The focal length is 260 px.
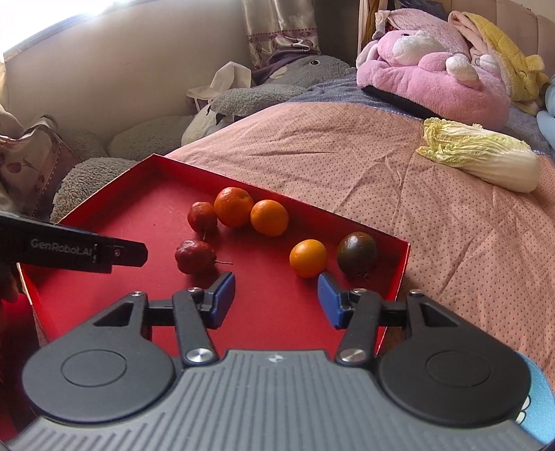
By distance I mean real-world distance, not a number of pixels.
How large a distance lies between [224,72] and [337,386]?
1.210 meters

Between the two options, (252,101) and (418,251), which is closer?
(418,251)

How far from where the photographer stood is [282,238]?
0.244 m

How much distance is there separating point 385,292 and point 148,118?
4.044 feet

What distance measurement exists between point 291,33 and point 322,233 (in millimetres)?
1386

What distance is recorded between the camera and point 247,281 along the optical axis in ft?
0.699

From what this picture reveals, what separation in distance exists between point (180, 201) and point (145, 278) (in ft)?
0.358

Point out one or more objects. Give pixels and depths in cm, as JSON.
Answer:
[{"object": "small orange", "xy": [308, 258], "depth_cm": 19.9}, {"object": "pale beige wall", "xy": [114, 87], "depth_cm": 86.6}, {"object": "flat red cardboard tray", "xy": [146, 194], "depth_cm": 30.7}]

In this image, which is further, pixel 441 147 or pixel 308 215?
pixel 441 147

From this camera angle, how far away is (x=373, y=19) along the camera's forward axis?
86.6 centimetres

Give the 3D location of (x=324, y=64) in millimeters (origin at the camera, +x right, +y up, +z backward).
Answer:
(232, 746, -1095)

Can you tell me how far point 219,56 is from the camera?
1200mm

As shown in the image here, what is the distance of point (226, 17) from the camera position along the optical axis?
1.098 meters

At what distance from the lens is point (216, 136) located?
41.2cm

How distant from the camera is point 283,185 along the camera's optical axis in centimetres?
31.2

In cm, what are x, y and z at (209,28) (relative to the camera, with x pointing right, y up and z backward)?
(-35.5, 99.6, -107.0)

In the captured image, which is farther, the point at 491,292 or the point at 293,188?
the point at 293,188

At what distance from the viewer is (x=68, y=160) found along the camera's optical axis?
0.642m
